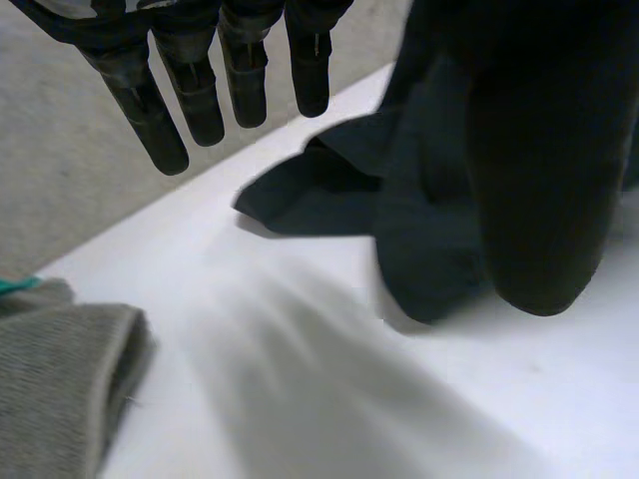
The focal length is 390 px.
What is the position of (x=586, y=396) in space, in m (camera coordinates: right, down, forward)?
(0.109, 0.063, 0.159)

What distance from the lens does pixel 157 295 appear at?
34.4 centimetres

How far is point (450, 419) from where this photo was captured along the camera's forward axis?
6.62 inches

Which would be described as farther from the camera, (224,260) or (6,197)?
(6,197)

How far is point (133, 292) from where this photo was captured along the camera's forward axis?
37.1cm

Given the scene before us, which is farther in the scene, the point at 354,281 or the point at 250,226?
the point at 250,226

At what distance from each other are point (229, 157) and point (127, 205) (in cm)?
18.4

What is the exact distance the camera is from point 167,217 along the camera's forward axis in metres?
0.536

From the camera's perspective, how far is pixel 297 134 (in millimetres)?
626

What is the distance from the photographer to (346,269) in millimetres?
272

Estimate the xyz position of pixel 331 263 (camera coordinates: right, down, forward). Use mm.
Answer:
(8, 15, 283)

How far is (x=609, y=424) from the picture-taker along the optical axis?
0.484 ft

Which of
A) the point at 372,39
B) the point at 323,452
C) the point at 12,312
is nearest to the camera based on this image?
the point at 323,452

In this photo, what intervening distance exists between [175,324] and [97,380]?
82 mm

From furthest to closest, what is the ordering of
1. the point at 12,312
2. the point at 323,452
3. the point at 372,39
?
1. the point at 372,39
2. the point at 12,312
3. the point at 323,452

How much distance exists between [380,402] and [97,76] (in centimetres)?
59.6

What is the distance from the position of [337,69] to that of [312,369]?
0.676 meters

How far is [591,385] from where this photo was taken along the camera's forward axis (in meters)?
0.162

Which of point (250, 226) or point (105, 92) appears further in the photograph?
point (105, 92)

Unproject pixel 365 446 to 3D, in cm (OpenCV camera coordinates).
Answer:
(2.0, 8.9, 17.0)

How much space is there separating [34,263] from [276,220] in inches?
17.25

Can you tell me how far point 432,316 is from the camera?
0.215 meters
